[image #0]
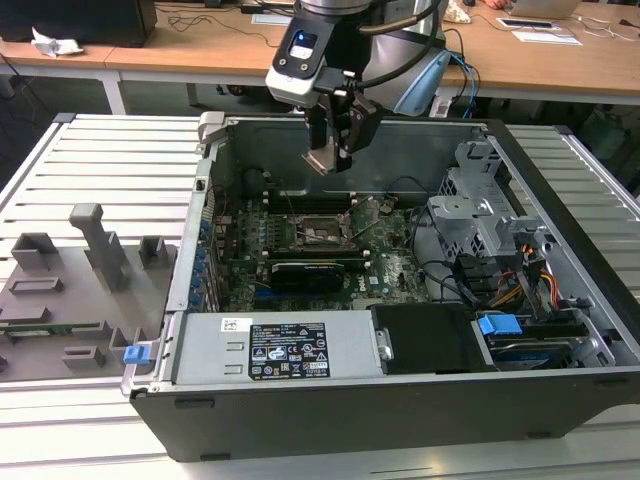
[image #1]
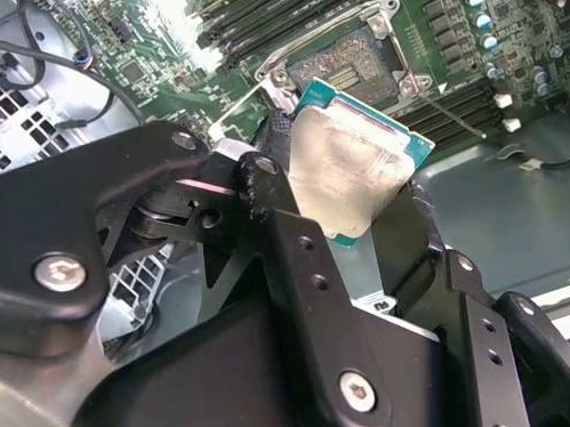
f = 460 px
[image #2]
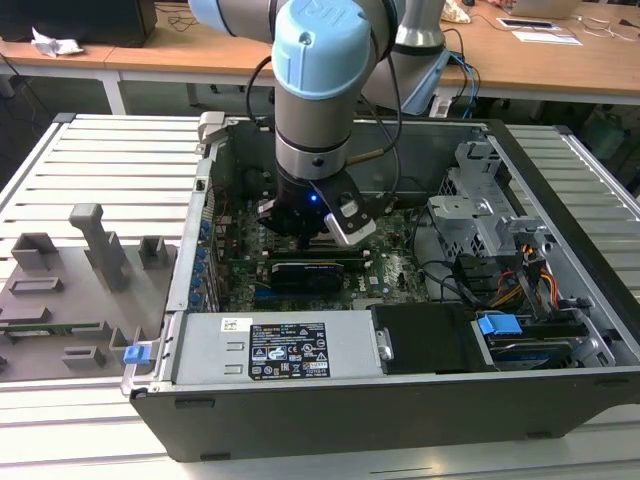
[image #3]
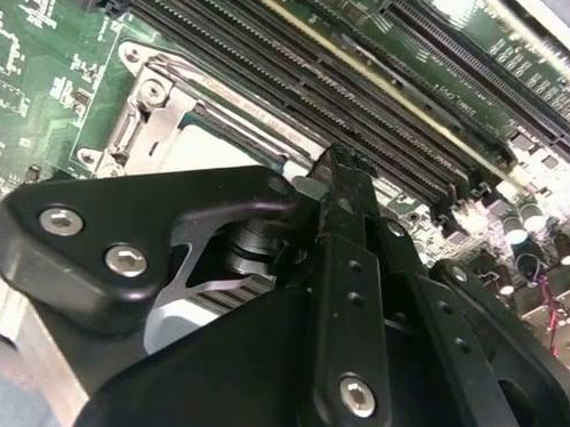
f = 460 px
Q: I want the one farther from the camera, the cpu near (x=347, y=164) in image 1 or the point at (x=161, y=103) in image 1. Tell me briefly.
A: The point at (x=161, y=103) in image 1, it's more distant.
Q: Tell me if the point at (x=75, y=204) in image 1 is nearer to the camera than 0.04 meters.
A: No
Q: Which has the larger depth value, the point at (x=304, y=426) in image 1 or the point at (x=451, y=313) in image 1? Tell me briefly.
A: It's the point at (x=451, y=313) in image 1.
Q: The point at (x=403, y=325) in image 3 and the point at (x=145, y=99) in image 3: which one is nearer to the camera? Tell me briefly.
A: The point at (x=403, y=325) in image 3 is nearer.
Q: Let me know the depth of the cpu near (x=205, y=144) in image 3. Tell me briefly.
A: The camera is 0.171 meters from the cpu near (x=205, y=144) in image 3.
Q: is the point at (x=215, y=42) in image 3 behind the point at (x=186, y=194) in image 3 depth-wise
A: Yes
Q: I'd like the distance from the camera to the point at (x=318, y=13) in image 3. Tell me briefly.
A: Around 0.138 meters.
